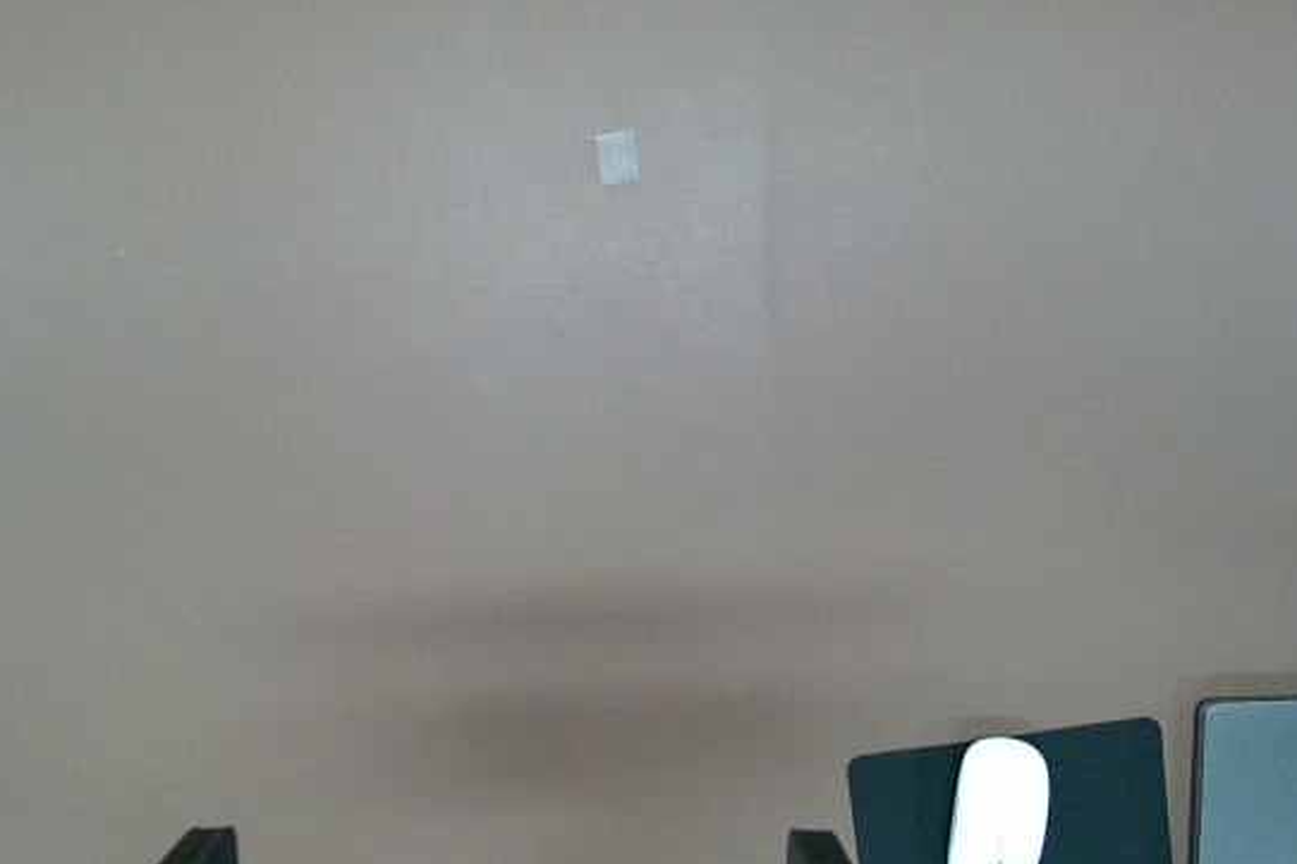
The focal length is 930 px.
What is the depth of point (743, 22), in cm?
55.9
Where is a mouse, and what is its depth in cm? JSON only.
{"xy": [996, 817], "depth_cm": 60.7}
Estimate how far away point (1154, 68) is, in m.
0.550
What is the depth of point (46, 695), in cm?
65.0
